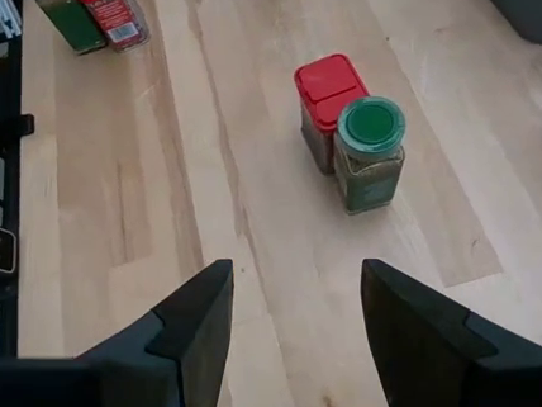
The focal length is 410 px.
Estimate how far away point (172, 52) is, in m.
0.47
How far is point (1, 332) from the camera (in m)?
0.38
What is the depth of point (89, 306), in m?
0.37
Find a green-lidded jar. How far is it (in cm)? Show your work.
Location: (370, 151)
Edges: (334, 155), (404, 155)
Apparent size = 404 - 334 = 70 px
True size ~ 4.8 cm
Distance from the camera = focal length * true size / apparent size = 410 * 4.8 / 70 = 28.1 cm
